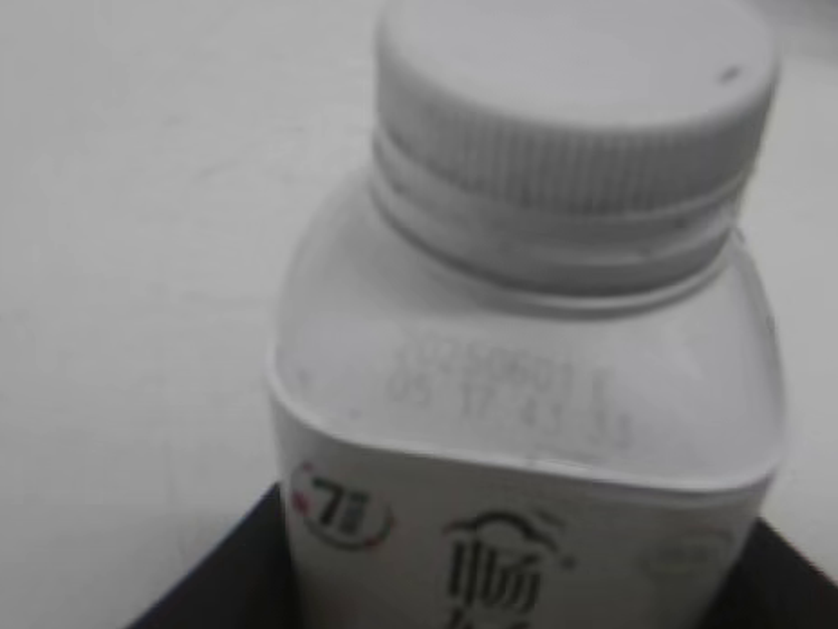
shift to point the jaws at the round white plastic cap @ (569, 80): Right 6 millimetres, then up 65 millimetres.
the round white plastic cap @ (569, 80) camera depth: 77 millimetres.
